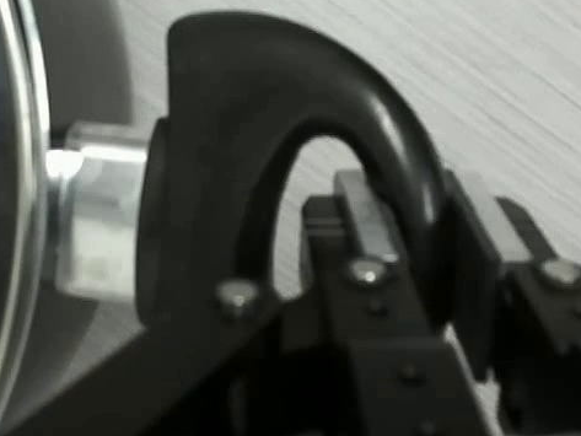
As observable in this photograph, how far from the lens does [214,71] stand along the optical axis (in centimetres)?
16.4

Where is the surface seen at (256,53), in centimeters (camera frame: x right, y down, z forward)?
(-0.6, -3.0, 16.2)

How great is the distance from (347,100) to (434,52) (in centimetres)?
12.7

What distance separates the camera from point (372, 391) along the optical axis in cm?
10.0

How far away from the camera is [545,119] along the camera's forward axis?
279 millimetres

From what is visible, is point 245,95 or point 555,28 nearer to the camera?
point 245,95

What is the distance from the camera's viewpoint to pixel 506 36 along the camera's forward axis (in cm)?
27.5

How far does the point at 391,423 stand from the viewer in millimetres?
95

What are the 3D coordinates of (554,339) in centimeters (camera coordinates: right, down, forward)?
(3.3, 1.5, 11.7)

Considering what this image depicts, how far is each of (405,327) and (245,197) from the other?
0.055m

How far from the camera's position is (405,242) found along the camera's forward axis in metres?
0.151

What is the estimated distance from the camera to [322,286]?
0.133 meters

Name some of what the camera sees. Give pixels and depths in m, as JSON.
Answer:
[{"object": "side handle", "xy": [240, 90], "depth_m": 0.163}]

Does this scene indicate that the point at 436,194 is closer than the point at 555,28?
Yes

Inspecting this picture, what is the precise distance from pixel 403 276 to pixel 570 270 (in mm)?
24

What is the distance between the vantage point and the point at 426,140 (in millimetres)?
159

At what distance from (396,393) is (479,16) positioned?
198mm
